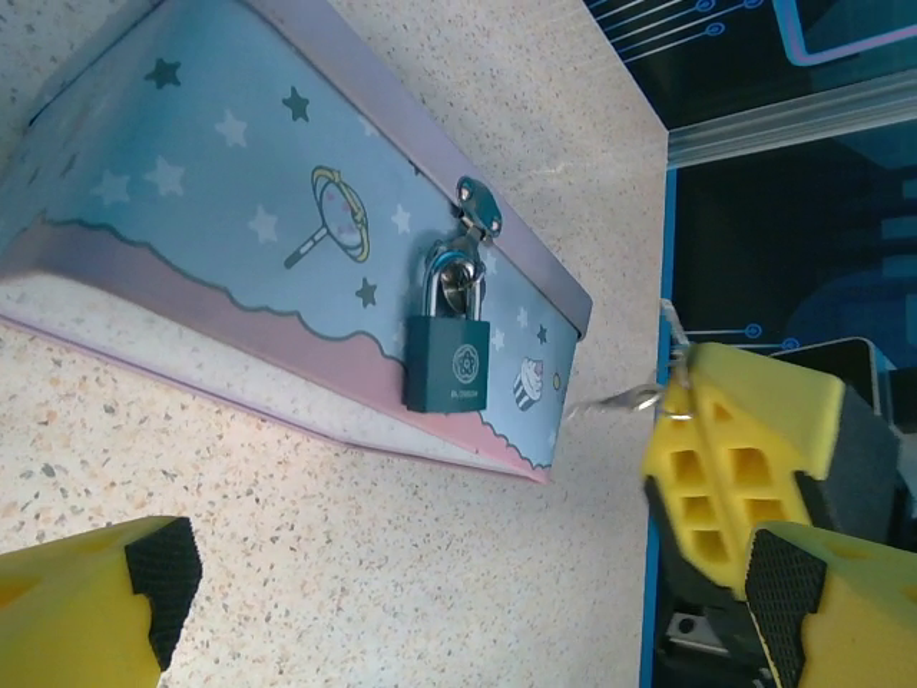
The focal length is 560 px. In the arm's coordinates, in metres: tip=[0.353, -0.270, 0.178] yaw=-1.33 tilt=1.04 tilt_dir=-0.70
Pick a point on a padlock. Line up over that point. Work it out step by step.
Padlock: at (447, 361)
Where the gripper would land: (81, 459)
Gap right in the picture ≈ 0.034 m
Gap up in the picture ≈ 0.033 m
Picture right, in the arm's axes = (cos(yaw), sin(yaw)) = (cos(-1.33), sin(-1.33)) = (0.238, -0.971)
Picture up, in the arm's axes = (-sin(yaw), cos(yaw)) = (0.971, 0.238)
Move = gap right × picture right + gap up × picture up = 0.034 × (0.238, -0.971) + 0.033 × (0.971, 0.238) = (0.040, -0.025) m
Goal = tip + move = (0.353, -0.270) + (0.040, -0.025) = (0.393, -0.295) m
Distance to move = √(0.040² + (-0.025)²) = 0.047 m
Lined up to begin with (within 0.02 m)? 0.047 ≥ 0.02, so no
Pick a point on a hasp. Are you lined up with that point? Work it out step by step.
Hasp: at (476, 208)
Where the gripper would land: (81, 459)
Gap right in the picture ≈ 0.052 m
Gap up in the picture ≈ 0.077 m
Picture right, in the arm's axes = (cos(yaw), sin(yaw)) = (cos(-1.33), sin(-1.33)) = (0.238, -0.971)
Picture up, in the arm's axes = (-sin(yaw), cos(yaw)) = (0.971, 0.238)
Move = gap right × picture right + gap up × picture up = 0.052 × (0.238, -0.971) + 0.077 × (0.971, 0.238) = (0.087, -0.032) m
Goal = tip + move = (0.353, -0.270) + (0.087, -0.032) = (0.440, -0.302) m
Distance to move = √(0.087² + (-0.032)²) = 0.093 m
Lined up (within 0.02 m)? 0.093 ≥ 0.02, so no
